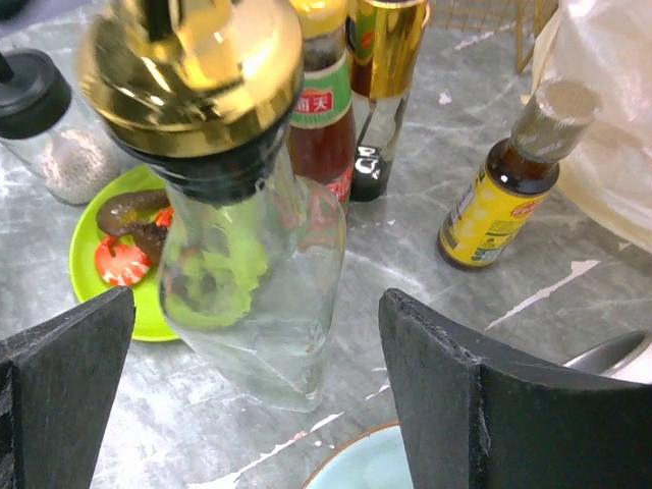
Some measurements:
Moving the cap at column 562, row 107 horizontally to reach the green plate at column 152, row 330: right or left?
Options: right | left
left
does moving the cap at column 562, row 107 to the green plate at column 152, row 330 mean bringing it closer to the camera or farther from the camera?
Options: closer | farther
farther
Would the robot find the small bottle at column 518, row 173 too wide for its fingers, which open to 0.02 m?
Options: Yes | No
Yes
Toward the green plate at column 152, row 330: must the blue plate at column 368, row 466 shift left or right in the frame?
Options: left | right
left
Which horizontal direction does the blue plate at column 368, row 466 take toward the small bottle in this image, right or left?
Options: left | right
right
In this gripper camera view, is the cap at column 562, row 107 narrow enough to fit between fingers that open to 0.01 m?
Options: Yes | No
No
